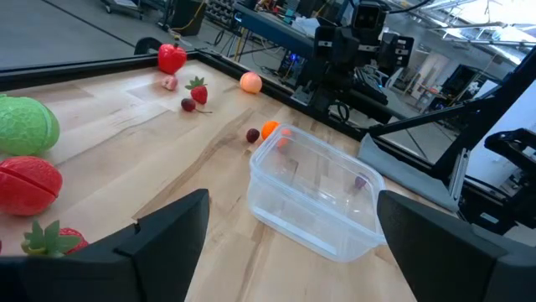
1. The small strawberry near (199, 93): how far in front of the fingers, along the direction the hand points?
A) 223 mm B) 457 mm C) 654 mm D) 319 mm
D
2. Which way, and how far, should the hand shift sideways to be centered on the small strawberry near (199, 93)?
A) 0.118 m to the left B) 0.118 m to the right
A
